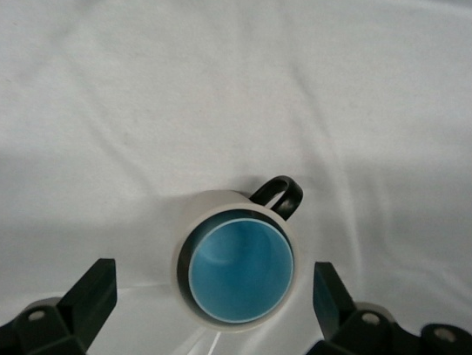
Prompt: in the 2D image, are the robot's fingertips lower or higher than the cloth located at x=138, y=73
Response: lower

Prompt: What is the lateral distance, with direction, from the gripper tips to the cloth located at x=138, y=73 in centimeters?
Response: 7 to the left

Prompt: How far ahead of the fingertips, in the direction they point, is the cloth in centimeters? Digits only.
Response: 13

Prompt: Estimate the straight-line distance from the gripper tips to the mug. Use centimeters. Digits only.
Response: 13

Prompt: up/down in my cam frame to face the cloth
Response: up

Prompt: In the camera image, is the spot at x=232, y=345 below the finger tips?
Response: yes

